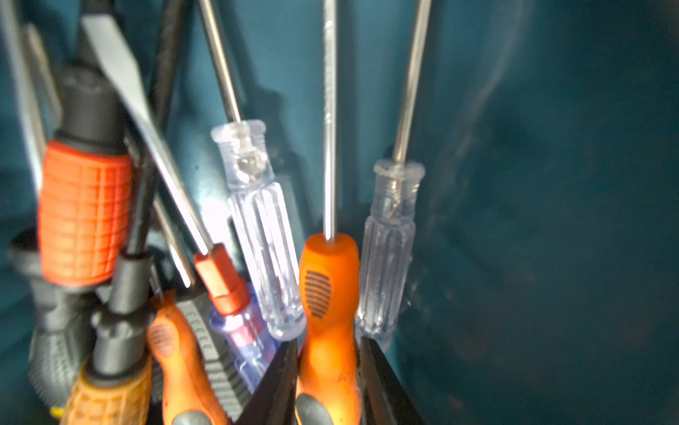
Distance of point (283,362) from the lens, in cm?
7.7 centimetres
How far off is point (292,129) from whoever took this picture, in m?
0.082 metres
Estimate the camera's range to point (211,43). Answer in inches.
2.7 inches
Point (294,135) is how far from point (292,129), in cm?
0.2 centimetres
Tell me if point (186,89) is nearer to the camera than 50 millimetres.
nope
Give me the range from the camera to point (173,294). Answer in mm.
98 millimetres
